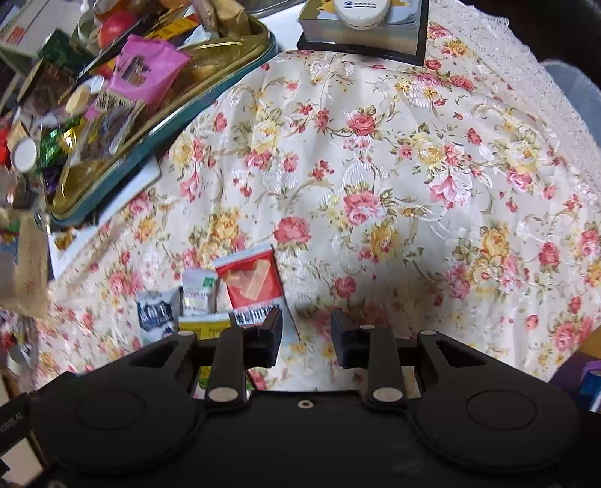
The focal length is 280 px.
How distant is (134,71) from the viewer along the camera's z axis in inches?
7.21

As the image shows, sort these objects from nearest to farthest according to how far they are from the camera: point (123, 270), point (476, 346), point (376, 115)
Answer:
point (476, 346)
point (376, 115)
point (123, 270)

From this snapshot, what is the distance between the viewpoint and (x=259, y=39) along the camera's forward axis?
200mm

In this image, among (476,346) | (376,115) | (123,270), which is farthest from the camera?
(123,270)

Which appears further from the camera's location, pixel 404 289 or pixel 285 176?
pixel 285 176

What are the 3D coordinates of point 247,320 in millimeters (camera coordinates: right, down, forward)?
(-44, 54, 197)

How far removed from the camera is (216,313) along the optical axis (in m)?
0.193

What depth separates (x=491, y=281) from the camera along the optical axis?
175 mm

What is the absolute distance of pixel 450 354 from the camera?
0.249ft

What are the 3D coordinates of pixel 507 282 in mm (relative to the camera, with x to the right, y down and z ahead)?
(152, 27, 172)

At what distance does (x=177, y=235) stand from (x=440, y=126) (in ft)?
0.797

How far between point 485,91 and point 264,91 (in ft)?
0.652

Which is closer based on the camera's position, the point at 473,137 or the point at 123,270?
the point at 473,137

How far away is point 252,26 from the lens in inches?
8.25

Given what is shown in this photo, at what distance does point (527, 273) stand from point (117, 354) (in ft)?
1.300

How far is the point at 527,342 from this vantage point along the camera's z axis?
0.531 ft

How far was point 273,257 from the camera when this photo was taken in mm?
207

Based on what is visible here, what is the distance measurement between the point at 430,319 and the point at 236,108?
0.735 ft

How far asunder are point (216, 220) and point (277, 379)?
0.137 metres

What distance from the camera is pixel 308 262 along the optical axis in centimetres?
20.3

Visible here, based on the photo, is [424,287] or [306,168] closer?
[424,287]

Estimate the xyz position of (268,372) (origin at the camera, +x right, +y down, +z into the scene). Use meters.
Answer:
(-0.030, 0.098, 0.200)

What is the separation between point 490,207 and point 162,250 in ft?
0.915
